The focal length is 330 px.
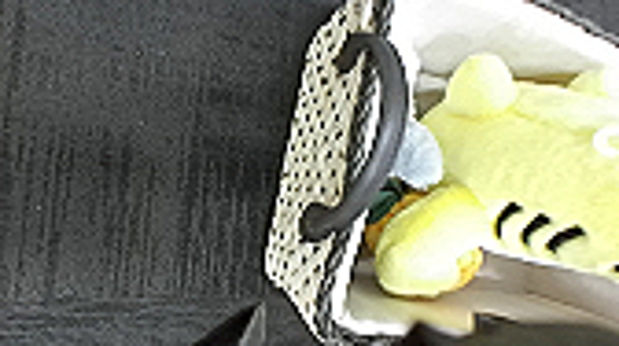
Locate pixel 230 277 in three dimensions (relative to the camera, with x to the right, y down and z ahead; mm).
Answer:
(-81, 104, 359)

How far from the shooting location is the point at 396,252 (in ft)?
0.862

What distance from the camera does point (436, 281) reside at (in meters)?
0.268

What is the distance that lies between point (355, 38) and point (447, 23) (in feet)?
0.396

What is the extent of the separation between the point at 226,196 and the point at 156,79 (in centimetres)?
13.9

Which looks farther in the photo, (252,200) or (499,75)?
(252,200)

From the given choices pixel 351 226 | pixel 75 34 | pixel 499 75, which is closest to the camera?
pixel 351 226

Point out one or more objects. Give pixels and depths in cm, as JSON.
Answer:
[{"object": "basket", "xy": [318, 167], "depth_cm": 27.4}, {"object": "dark loop handle", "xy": [392, 115], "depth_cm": 16.3}, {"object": "yellow plush toy", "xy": [521, 160], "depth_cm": 22.7}]

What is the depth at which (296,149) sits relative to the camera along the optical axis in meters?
0.344

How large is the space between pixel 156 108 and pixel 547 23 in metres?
0.362

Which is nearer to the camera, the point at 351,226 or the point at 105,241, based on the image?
the point at 351,226

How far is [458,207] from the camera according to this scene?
0.249 m

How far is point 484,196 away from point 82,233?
1.162 feet

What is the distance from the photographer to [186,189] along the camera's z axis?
1.121ft

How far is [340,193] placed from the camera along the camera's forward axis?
0.742 ft

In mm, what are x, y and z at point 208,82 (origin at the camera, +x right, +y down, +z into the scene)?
(-103, -106, 350)

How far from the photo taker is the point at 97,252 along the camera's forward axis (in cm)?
31.6

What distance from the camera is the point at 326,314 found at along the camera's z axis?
20.4cm
